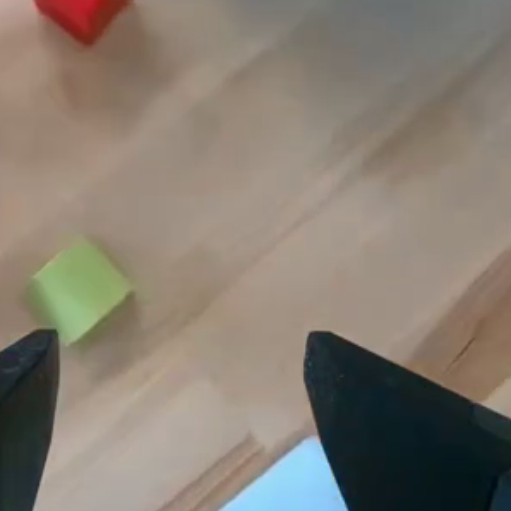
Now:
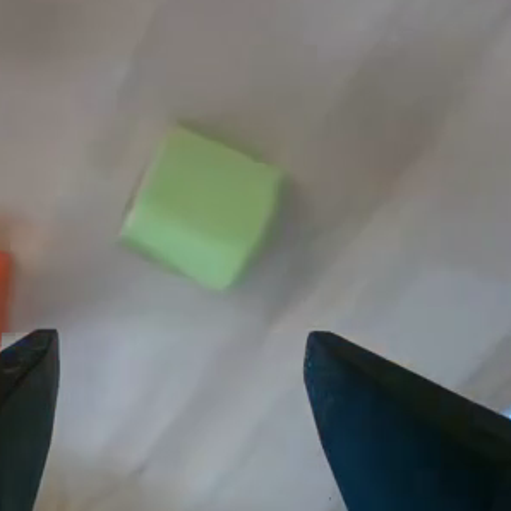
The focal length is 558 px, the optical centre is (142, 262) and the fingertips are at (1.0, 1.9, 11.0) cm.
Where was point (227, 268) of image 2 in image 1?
[83, 327]
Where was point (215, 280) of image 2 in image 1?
[73, 334]
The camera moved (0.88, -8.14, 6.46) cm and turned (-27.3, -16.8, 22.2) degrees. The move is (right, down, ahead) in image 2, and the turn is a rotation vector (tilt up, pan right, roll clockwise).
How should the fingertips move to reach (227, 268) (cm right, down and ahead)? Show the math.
Match in image 1: (83, 327)
Lens distortion: small
With the camera's turn undone = (83, 327) rotated by (27.3, 16.8, -22.2) degrees = (225, 41)
Disparity in y = 41 - 268 = -227 px
Pixels from centre = 41 - 262 = -221 px
Depth = (focal length * move down - pixels from centre * move ahead) / disparity = (558 * (-8.14) - (-221) * 6.46) / (-227) = (-4542.12 - (-1427.66)) / (-227) = -3114.46 / (-227) = 13.7 cm
Right of the camera = (x - centre x) * depth / focal length = (227 - 142) * 13.7 / 558 = 2.1 cm
Down from the camera = (y - centre y) * depth / focal length = (268 - 262) * 13.7 / 558 = 0.1 cm
From the fingertips = (right, down, depth) - fingertips = (2.1, 0.1, 13.7) - (1.0, 1.9, 11.0) = (1.1, -1.8, 2.7) cm
Would the fingertips close on that exact spot? no
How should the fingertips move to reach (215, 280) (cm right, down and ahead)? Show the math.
Match in image 1: (73, 334)
Lens distortion: small
With the camera's turn undone = (73, 334) rotated by (27.3, 16.8, -22.2) degrees = (217, 53)
Disparity in y = 53 - 280 = -227 px
Pixels from centre = 53 - 262 = -209 px
Depth = (focal length * move down - pixels from centre * move ahead) / disparity = (558 * (-8.14) - (-209) * 6.46) / (-227) = (-4542.12 - (-1350.14)) / (-227) = -3191.98 / (-227) = 14.1 cm
Right of the camera = (x - centre x) * depth / focal length = (215 - 142) * 14.1 / 558 = 1.8 cm
Down from the camera = (y - centre y) * depth / focal length = (280 - 262) * 14.1 / 558 = 0.5 cm
From the fingertips = (right, down, depth) - fingertips = (1.8, 0.5, 14.1) - (1.0, 1.9, 11.0) = (0.8, -1.4, 3.1) cm
Would the fingertips close on that exact spot? no
